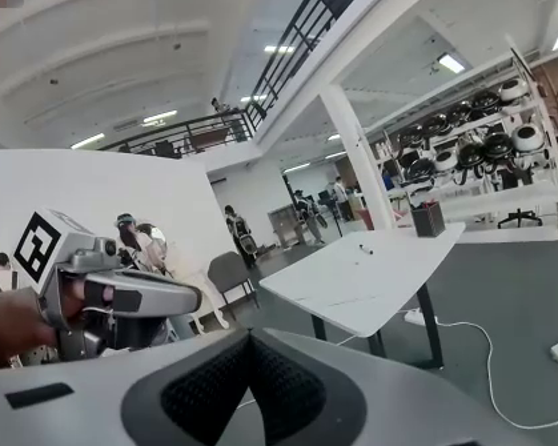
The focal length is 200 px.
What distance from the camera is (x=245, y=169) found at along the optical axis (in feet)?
17.673

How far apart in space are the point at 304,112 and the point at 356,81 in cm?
120.2

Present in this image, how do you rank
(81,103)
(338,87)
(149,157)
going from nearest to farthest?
(149,157) → (338,87) → (81,103)

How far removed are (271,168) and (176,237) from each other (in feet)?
13.162

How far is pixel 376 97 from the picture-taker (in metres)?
3.805

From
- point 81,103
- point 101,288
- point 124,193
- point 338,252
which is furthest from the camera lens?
point 81,103

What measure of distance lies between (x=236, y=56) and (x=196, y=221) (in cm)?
424.6

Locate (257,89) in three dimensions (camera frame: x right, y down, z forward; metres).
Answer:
(-0.417, -3.058, 4.146)

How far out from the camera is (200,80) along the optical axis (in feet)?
17.528

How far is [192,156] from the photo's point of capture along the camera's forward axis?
397.0cm

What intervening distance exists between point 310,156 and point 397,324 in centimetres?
558.0

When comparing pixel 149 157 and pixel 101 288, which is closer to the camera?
pixel 101 288

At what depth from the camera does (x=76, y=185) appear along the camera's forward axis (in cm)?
177.0

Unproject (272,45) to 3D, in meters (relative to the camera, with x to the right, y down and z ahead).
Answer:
(-0.038, -4.872, 4.557)

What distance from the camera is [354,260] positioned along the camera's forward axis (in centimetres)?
83.8

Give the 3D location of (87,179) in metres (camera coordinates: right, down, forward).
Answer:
(-2.390, -0.596, 1.849)

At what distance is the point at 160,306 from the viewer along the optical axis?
14.6 centimetres

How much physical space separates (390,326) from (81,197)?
3476mm

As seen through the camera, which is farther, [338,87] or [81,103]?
[81,103]

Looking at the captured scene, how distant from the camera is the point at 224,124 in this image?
15.195ft

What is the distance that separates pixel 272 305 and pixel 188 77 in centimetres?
655.3

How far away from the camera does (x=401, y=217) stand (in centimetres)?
271.3

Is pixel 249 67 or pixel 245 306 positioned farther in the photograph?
pixel 249 67
